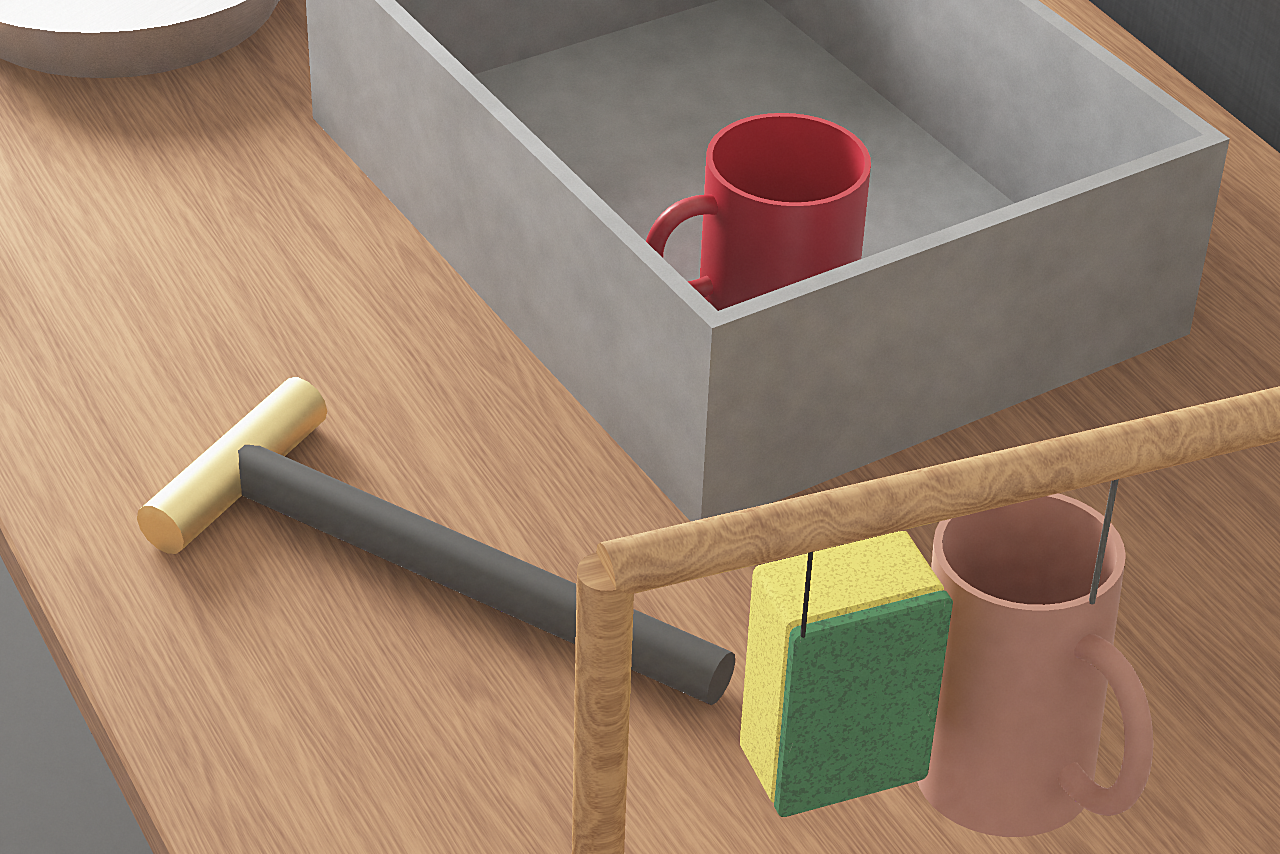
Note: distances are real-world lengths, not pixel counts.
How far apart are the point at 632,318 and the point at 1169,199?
0.901ft

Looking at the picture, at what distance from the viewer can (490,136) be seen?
129.2cm

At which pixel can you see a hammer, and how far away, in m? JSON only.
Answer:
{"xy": [398, 537], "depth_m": 1.193}

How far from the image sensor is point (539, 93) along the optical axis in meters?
1.511

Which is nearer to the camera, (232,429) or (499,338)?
(232,429)

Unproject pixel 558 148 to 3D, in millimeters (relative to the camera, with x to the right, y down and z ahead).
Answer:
(-45, -154, 1469)

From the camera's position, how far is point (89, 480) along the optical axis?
1.249 metres

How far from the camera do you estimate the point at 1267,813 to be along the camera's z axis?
1.110 metres

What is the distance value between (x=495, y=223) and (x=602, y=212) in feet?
0.371

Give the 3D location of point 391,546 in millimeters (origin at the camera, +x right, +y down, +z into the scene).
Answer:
(-112, 54, 1194)

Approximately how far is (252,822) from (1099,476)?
0.411 metres

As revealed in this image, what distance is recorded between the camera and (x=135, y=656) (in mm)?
1161

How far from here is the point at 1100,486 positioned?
4.157 feet

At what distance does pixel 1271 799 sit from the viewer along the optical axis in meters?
1.116

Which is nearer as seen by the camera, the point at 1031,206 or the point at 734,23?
the point at 1031,206

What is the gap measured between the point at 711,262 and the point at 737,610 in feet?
0.699

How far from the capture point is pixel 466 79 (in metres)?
1.305

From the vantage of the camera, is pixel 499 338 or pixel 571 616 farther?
pixel 499 338
